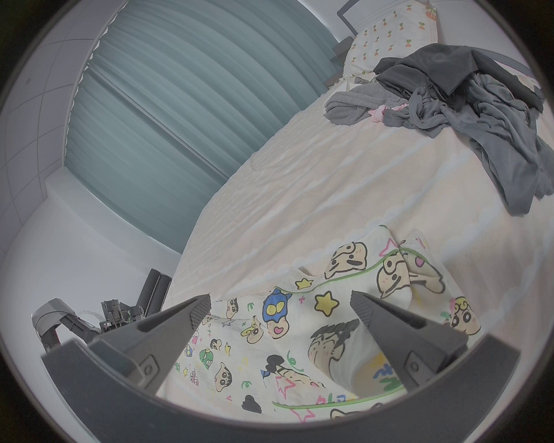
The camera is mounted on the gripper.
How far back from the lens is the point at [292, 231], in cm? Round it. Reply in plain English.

The point at [292, 231] lies at roughly 26cm from the camera.

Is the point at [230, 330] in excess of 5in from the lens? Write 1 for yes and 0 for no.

1

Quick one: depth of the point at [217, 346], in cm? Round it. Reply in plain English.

Relative to the camera, the point at [217, 346] sits at a depth of 19cm.

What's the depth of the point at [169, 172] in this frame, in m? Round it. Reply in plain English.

From the viewpoint of this photo, the point at [169, 172] is 1.37m away.

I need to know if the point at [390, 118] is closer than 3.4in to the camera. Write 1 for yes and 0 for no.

0

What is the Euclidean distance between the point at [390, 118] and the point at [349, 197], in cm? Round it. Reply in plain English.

In the real scene, the point at [390, 118] and the point at [349, 197] are separated by 20cm, point to point.

